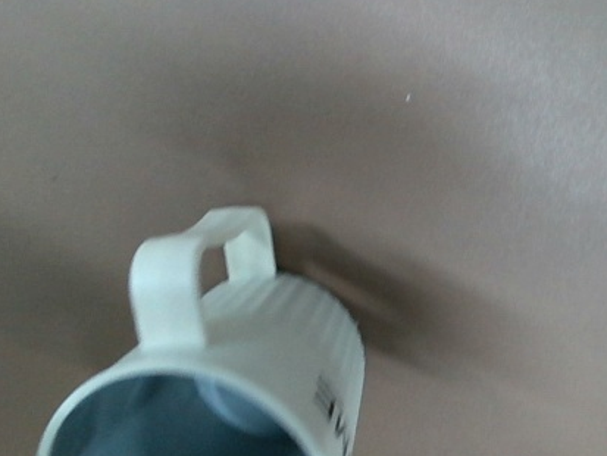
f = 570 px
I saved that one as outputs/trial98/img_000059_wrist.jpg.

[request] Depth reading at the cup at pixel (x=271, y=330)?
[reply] approx. 17.2 centimeters
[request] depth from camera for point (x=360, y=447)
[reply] approx. 23.6 centimeters
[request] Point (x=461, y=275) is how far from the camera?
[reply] approx. 21.2 centimeters
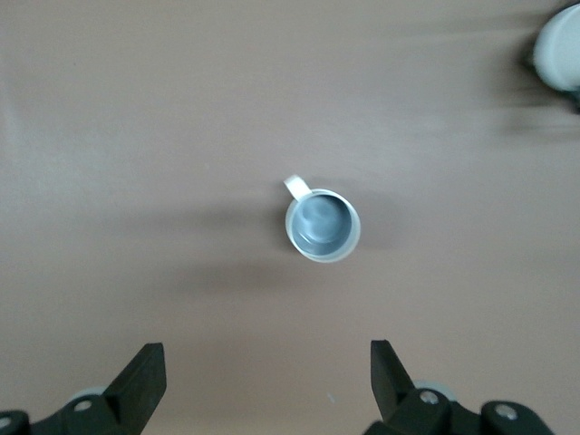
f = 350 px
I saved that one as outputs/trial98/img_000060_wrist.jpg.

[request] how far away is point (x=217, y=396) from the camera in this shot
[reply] approx. 54.9 centimeters
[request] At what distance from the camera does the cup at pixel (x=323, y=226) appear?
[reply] approx. 49.6 centimeters
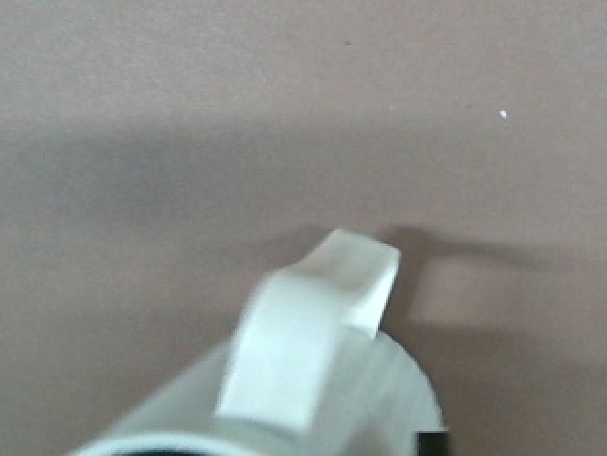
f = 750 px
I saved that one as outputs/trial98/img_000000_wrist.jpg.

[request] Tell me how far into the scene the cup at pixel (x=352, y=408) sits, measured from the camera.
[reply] approx. 15.8 centimeters
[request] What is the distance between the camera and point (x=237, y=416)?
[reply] approx. 14.2 centimeters
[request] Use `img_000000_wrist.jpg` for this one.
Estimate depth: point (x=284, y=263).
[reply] approx. 22.6 centimeters
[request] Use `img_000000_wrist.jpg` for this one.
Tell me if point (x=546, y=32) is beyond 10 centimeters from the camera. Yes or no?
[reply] yes
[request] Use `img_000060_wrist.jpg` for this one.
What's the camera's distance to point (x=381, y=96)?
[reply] approx. 47.8 centimeters
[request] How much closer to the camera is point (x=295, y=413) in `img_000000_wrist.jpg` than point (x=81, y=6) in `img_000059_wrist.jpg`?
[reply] 8.1 centimeters
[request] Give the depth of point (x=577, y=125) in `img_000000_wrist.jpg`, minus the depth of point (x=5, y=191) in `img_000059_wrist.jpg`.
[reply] -4.9 centimeters
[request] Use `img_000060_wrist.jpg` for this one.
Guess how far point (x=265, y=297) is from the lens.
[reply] approx. 52.4 centimeters
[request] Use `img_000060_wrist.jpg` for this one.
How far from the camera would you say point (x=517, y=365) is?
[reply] approx. 51.2 centimeters
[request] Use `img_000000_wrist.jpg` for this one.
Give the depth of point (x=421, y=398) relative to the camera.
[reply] approx. 19.8 centimeters
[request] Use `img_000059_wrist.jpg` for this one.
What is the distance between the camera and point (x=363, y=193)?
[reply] approx. 21.4 centimeters
